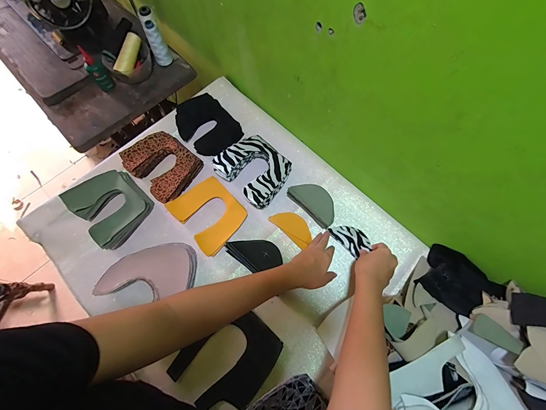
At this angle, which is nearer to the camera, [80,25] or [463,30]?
[463,30]

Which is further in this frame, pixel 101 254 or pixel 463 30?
pixel 101 254

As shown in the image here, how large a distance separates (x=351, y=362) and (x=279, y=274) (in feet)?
0.512

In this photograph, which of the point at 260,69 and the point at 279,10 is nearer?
the point at 279,10

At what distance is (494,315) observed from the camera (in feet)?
1.468

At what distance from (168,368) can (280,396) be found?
0.698 ft

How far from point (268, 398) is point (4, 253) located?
1.643m

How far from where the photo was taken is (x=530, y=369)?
0.385 metres

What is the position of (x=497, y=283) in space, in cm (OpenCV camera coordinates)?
(41.5, 14.5, 49.0)

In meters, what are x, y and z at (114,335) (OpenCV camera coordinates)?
(-0.160, 0.132, 0.265)

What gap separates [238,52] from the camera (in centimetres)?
62.4

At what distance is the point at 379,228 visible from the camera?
589mm

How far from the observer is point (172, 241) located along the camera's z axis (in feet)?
1.918

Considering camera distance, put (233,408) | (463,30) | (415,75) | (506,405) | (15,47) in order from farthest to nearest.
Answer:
(15,47), (233,408), (506,405), (415,75), (463,30)

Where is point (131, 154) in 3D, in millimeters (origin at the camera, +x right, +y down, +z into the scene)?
(-337, -119, 626)

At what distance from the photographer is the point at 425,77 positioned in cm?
34.1

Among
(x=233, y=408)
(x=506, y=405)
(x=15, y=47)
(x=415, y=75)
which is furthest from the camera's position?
(x=15, y=47)

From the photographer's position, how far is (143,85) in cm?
75.9

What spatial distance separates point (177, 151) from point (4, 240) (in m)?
1.398

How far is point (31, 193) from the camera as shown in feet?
4.929

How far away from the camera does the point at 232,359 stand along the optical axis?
0.497m

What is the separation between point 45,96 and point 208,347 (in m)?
0.773
